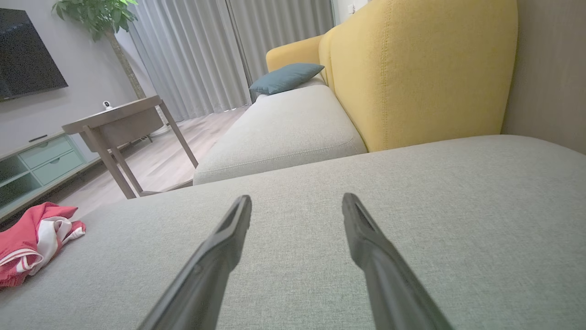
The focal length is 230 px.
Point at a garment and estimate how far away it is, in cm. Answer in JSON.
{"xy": [51, 235], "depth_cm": 40.1}
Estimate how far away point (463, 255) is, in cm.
21.7
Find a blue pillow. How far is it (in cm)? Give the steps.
Location: (285, 78)
Edge pixels: (255, 91), (319, 64)
Size in the image = sqrt((319 - 255)^2 + (91 - 64)^2) = 69 px
Real size ≈ 53.5 cm
Distance = focal length * real size / size in the image = 230 * 53.5 / 69 = 178.3 cm
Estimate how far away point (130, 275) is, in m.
0.303
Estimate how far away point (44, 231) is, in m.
0.399
